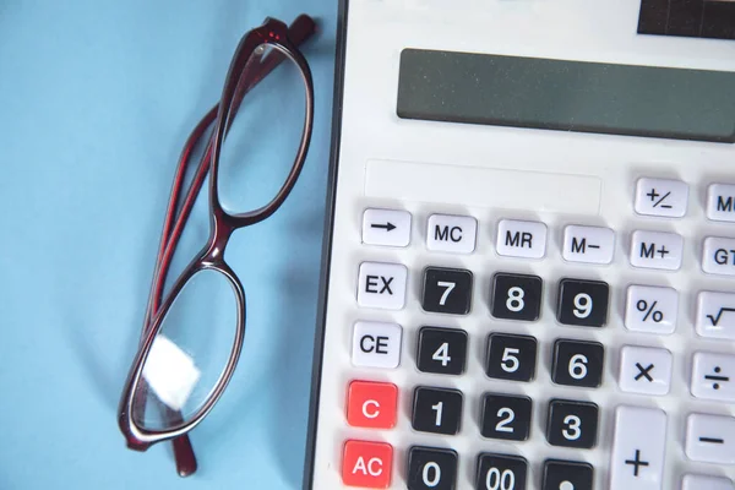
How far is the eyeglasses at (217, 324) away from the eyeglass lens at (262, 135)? Around 0.058 m.
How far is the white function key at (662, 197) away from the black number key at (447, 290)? Around 0.063 m.
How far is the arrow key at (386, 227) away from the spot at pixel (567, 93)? Around 0.061 m.
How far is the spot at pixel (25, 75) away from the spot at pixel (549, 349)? Around 0.178 m.
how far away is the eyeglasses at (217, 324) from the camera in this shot Around 0.302 m.
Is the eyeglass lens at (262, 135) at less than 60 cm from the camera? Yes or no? Yes.
